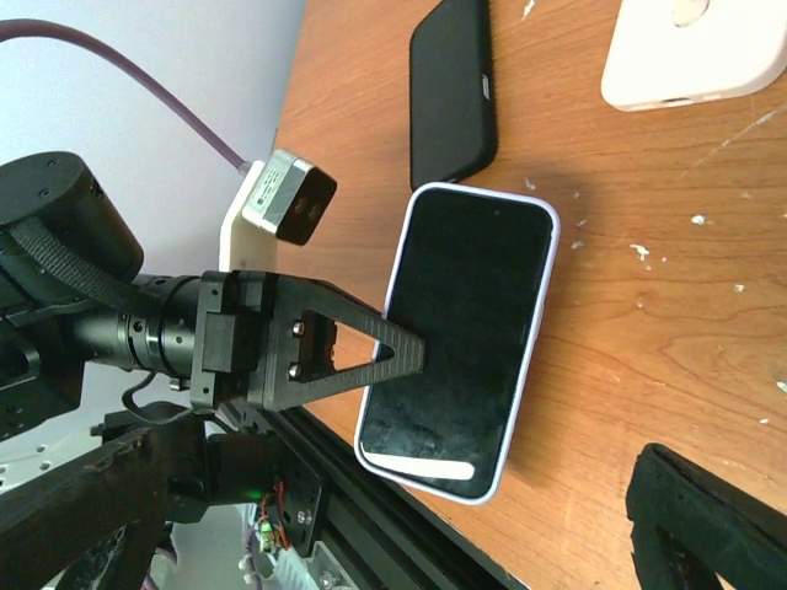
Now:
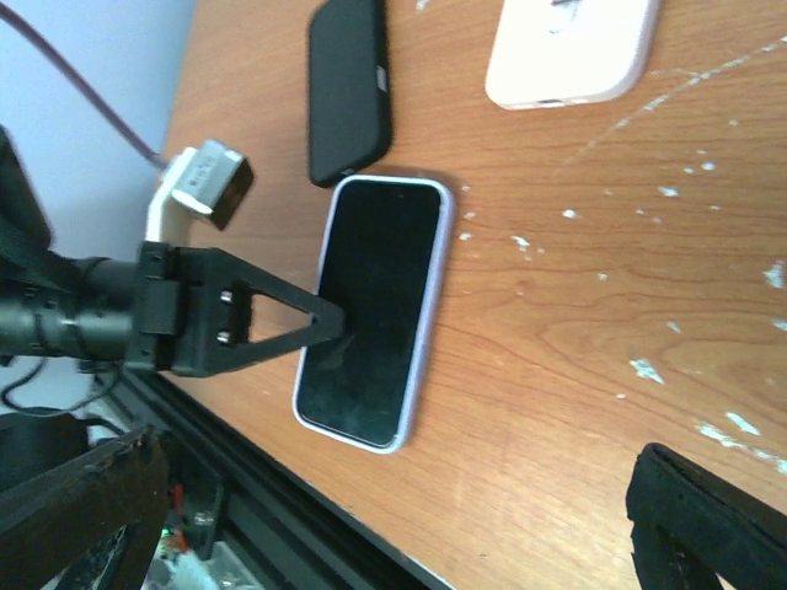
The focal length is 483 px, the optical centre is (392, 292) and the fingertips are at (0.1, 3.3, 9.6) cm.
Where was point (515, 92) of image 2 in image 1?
[635, 92]
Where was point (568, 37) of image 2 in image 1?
[699, 31]
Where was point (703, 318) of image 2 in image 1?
out of view
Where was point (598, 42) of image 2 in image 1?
[735, 32]
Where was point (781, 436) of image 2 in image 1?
out of view
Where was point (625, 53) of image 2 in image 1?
[771, 40]
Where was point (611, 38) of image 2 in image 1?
[753, 26]
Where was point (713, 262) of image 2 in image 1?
out of view
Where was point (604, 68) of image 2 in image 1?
[743, 59]
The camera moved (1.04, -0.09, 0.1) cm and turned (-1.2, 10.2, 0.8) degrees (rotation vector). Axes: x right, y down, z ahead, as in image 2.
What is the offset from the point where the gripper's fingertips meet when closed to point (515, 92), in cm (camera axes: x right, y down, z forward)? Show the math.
Match in image 1: (635, 92)
Lens distortion: small, but the shift is too small to rely on once the turn is undone
Estimated depth ≈ 23.5 cm
Right of the camera = (x - centre x) · depth / focal length = (515 - 392) · 23.5 / 483 = 6.0 cm
Down from the camera = (y - centre y) · depth / focal length = (92 - 292) · 23.5 / 483 = -9.7 cm
Offset = (right, down, depth) - fingertips = (6.0, -9.7, 23.5) - (0.1, 3.3, 9.6) = (5.9, -13.0, 13.9) cm
Would closing now pinch that exact spot? no
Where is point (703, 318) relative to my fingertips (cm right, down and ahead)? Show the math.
Match in image 1: out of view, so can't triangulate
Estimated depth ≈ 17.5 cm
Right of the camera = (x - centre x) · depth / focal length = (703 - 392) · 17.5 / 483 = 11.3 cm
Down from the camera = (y - centre y) · depth / focal length = (318 - 292) · 17.5 / 483 = 0.9 cm
Offset = (right, down, depth) - fingertips = (11.3, 0.9, 17.5) - (0.1, 3.3, 9.6) = (11.2, -2.4, 7.9) cm
Would closing now pinch that exact spot? no
